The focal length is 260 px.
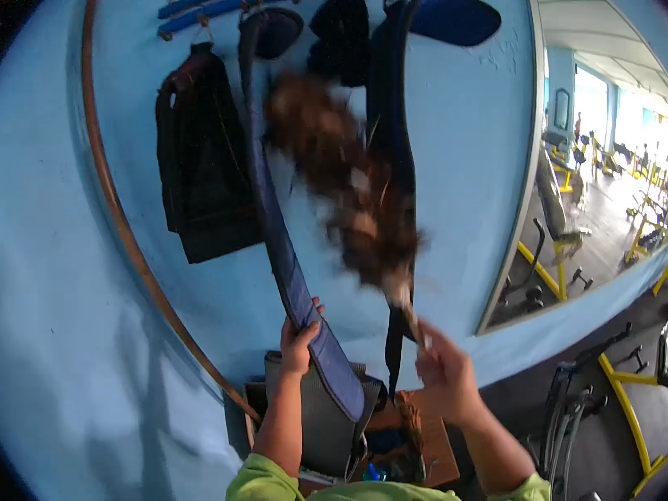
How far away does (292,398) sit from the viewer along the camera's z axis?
38.2cm

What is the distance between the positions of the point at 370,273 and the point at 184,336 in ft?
1.657

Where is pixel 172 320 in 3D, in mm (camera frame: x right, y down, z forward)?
(-380, 162, 500)

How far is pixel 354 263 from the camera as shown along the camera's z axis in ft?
0.934

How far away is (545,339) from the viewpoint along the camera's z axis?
1044 millimetres

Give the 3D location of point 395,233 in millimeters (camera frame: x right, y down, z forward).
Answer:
(66, -19, 275)

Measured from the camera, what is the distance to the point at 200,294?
59.1 cm

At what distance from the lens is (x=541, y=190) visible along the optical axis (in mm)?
1510

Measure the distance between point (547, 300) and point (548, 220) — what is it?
25.43 inches

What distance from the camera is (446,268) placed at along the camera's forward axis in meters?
0.598

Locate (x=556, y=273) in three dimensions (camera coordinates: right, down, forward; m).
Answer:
(1.775, 0.176, 1.481)

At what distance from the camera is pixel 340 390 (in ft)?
1.532

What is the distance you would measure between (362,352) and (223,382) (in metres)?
0.435

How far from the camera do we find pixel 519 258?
5.616 feet

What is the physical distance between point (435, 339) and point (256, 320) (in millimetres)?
512

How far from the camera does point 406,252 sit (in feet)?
0.920

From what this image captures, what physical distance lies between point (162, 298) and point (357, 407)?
1.649ft
